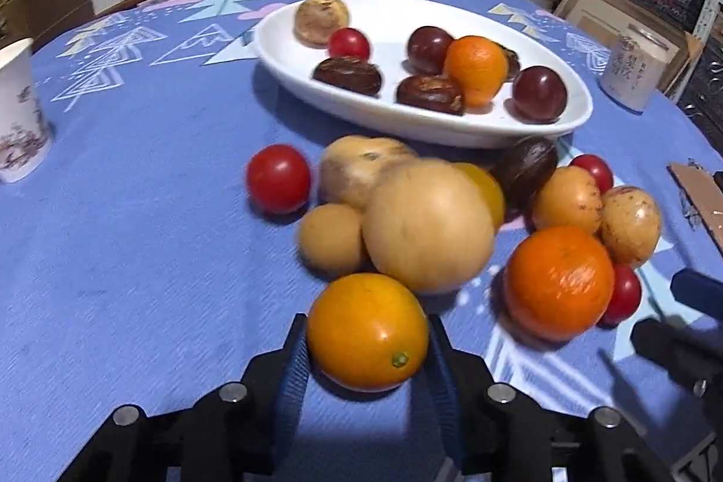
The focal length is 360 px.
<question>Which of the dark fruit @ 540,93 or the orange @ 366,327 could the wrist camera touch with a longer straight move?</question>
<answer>The dark fruit.</answer>
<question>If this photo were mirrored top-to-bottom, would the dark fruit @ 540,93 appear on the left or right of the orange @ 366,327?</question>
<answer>Right.</answer>
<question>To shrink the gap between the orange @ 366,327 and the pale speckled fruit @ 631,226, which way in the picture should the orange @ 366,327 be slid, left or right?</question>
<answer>Right.</answer>
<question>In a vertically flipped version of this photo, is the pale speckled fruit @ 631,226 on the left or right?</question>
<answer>Right.</answer>
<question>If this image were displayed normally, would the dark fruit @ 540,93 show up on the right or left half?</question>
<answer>Right.</answer>
